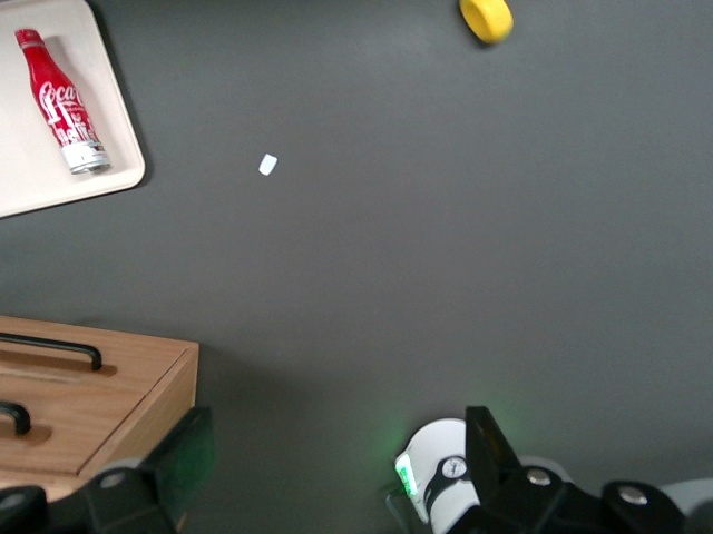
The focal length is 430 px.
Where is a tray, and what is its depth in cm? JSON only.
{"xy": [38, 180], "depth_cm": 64.0}
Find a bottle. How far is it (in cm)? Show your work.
Location: (56, 94)
Endpoints: (41, 109), (77, 91)
Size in the image = sqrt((77 - 41)^2 + (109 - 91)^2) = 40 px
Actual size: about 5.2 cm
Distance from the camera = focal length * actual size / size in the image = 430 * 5.2 / 40 = 55.9 cm
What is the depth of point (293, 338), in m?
0.731
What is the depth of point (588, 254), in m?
0.732
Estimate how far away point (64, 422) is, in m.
0.481
